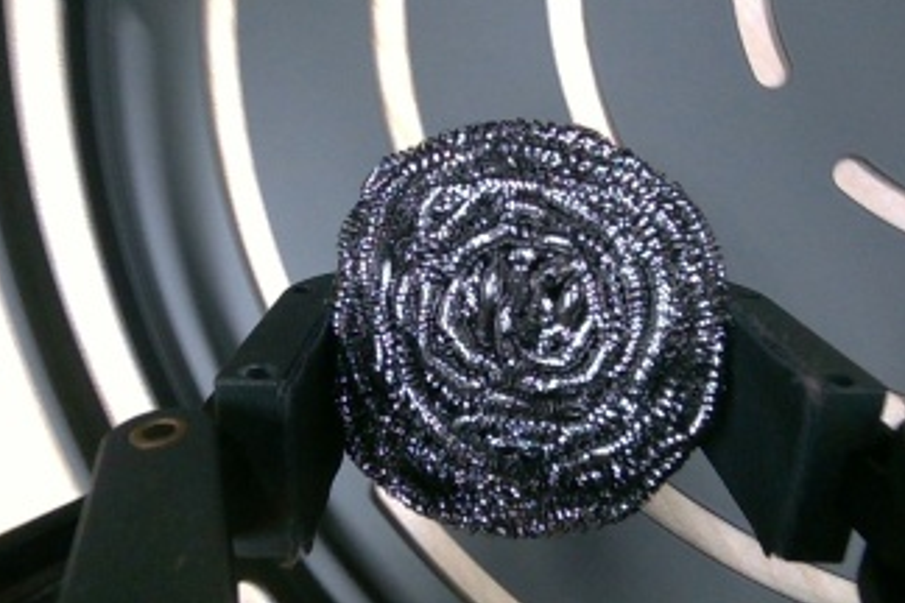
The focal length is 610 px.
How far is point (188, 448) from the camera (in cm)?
6.1
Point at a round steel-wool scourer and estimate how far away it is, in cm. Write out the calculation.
Position in the image: (529, 302)
Opposite edges: (530, 124), (530, 534)
Apparent size = 534 − 124 = 410 px
True size ≈ 4.9 cm
Distance from the camera = focal length × true size / apparent size = 610 × 4.9 / 410 = 7.3 cm
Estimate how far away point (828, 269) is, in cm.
12.6
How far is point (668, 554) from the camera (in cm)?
12.8
